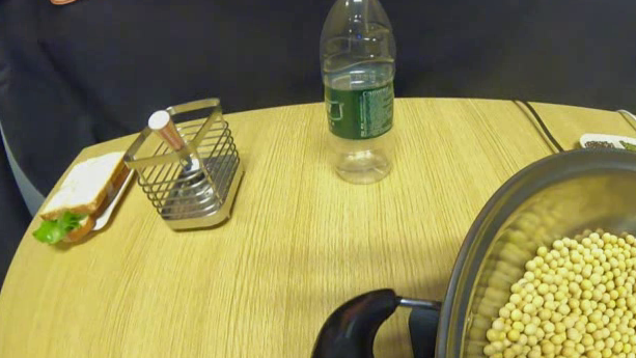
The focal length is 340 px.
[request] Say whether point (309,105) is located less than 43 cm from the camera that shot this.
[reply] no
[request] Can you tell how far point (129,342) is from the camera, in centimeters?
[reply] 25.8
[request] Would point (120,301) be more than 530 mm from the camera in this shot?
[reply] no
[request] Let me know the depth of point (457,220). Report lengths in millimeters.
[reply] 307
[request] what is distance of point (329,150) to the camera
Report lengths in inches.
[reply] 17.6
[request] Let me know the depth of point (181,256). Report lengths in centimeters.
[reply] 33.8
